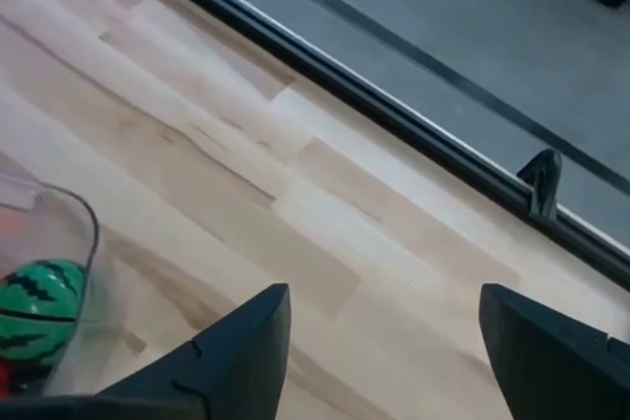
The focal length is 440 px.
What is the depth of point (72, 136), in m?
0.348
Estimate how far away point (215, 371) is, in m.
0.063
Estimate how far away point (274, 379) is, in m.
0.088
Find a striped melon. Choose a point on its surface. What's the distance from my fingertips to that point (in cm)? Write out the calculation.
Where the fingertips would meet: at (398, 300), depth ≈ 10.9 cm
Striped melon: at (35, 303), depth ≈ 23.5 cm
Ahead = object depth - fingertip depth = 23.5 - 10.9 = 12.6 cm
Right of the fingertips ≈ -18.6 cm
Down from the fingertips ≈ 2.4 cm
Straight-line distance = sqrt(ahead^2 + right^2 + down^2) = sqrt(12.6^2 + (-18.6)^2 + 2.4^2) = 22.6 cm
